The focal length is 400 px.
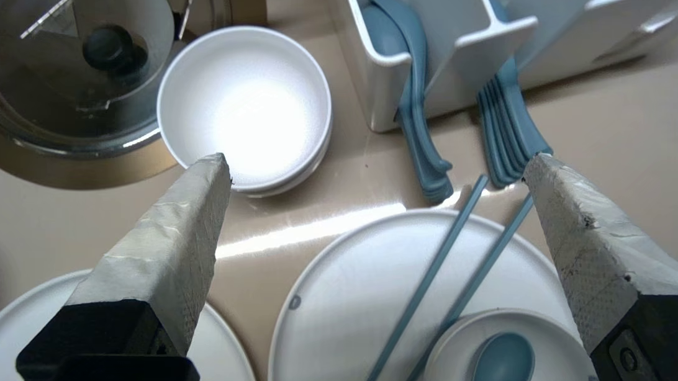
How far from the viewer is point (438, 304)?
0.957 feet

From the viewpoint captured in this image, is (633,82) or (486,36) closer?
(486,36)

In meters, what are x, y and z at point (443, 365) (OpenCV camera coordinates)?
(0.068, 0.114, 0.263)

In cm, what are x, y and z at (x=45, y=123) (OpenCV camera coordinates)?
(-23.1, -5.3, 31.8)

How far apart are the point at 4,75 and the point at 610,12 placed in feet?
1.389

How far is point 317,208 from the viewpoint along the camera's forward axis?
31.1 centimetres

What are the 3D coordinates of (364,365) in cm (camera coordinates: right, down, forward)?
(1.8, 12.6, 29.0)

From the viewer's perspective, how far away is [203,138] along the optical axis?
259 mm

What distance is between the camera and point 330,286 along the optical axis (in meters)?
0.300

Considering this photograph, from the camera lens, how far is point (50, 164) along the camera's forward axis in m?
0.320

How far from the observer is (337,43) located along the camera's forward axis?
1.092ft

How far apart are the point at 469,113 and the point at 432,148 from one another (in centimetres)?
8.9

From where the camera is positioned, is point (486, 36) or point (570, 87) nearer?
point (486, 36)

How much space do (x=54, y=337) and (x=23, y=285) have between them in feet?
1.069

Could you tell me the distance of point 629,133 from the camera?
1.027 feet

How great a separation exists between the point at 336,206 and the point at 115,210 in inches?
6.91

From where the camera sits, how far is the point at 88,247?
0.322m

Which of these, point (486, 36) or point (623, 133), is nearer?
point (486, 36)

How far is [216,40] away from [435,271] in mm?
211

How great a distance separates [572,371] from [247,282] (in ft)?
0.755

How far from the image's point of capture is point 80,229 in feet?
1.056
